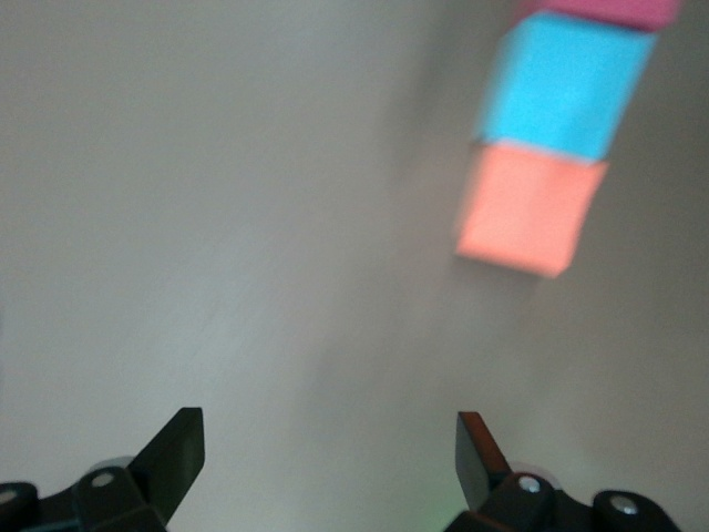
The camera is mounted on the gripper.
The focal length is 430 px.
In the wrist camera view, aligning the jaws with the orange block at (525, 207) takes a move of 4.3in right and 3.6in up.
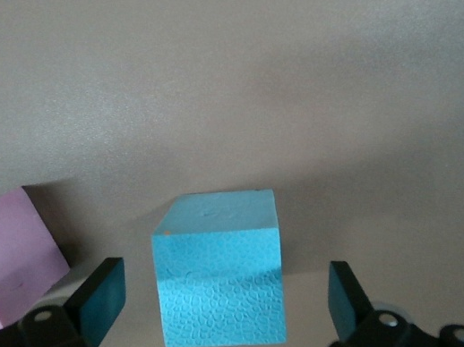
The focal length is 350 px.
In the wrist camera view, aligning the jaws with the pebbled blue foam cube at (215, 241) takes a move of 0.2in left and 0.8in up.
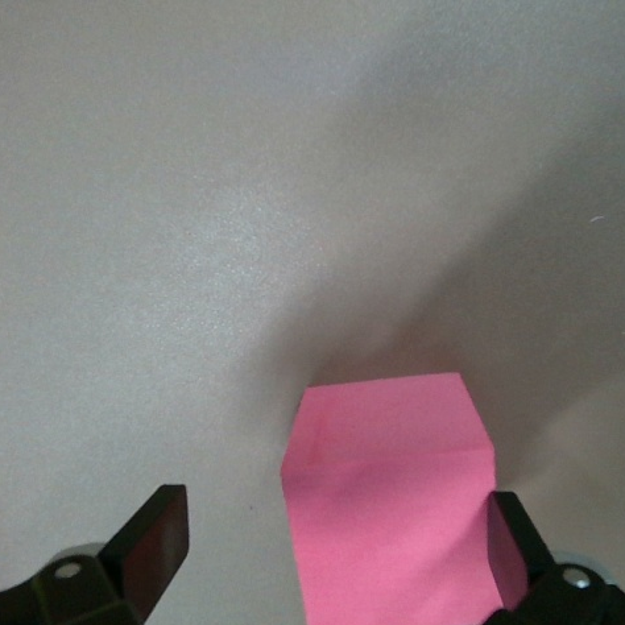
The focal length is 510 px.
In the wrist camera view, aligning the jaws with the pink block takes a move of 0.6in right and 1.0in up.
